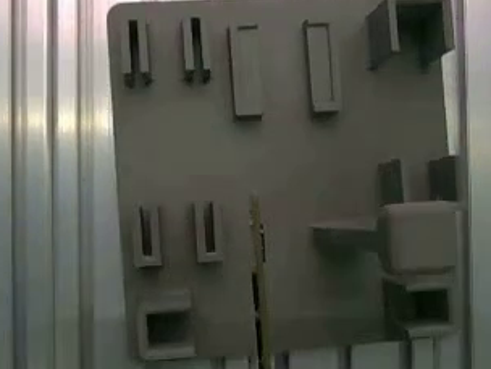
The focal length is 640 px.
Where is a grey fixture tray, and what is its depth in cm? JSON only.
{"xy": [302, 104], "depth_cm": 39.3}
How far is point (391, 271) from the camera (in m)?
0.260
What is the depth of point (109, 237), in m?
0.388
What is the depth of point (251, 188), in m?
0.389
